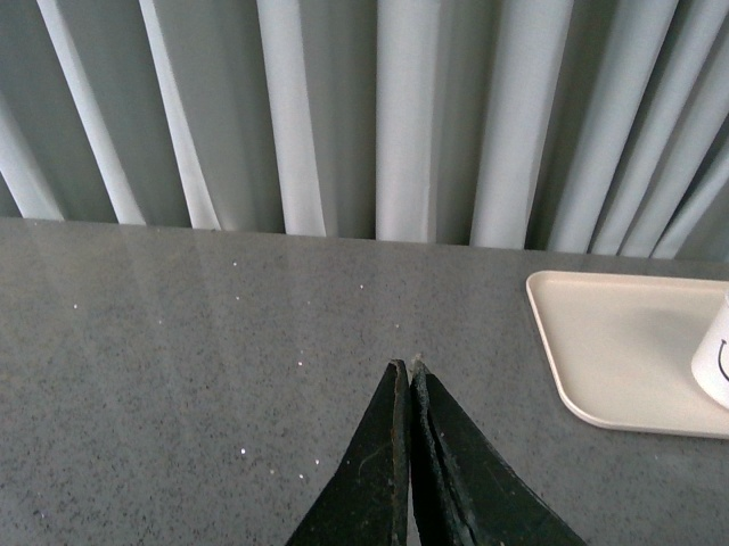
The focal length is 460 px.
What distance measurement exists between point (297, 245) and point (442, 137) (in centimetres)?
23.3

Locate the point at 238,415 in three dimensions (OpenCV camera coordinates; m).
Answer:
(-0.103, 0.112, 0.374)

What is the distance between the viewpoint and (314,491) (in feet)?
1.041

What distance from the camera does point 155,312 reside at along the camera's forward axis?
1.616 feet

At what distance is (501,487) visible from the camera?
0.064 meters

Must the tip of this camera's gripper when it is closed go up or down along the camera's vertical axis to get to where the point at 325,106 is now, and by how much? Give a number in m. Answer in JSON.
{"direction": "up", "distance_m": 0.222}

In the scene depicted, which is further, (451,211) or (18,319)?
(451,211)

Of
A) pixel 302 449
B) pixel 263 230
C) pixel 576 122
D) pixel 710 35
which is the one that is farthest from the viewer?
pixel 263 230

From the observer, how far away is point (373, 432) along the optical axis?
7.5 cm

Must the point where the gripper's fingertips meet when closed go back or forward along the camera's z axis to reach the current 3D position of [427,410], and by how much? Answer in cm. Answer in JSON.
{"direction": "back", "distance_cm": 2.1}

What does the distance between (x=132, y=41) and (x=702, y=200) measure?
701 mm

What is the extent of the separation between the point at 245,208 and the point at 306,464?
1.338 feet

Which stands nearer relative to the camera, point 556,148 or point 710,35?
point 710,35

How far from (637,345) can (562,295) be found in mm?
97

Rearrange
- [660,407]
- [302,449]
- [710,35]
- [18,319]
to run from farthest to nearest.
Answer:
1. [18,319]
2. [710,35]
3. [660,407]
4. [302,449]

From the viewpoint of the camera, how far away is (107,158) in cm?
59.3

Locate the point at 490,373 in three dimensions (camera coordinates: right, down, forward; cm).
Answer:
(11.6, 8.6, 41.4)

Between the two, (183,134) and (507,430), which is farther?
(183,134)

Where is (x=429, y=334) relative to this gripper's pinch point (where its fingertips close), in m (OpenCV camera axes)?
(0.058, 0.034, 0.358)

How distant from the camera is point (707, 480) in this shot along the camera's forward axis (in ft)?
1.073

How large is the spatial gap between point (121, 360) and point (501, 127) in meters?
0.475

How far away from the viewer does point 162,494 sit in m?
0.317

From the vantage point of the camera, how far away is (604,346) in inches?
17.61

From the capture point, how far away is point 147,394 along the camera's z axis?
0.394m

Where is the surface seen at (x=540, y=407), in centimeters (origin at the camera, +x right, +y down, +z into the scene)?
(14.9, 10.8, 38.1)

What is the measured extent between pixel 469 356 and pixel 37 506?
35.8cm

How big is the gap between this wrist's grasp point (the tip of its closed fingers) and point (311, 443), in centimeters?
27.5
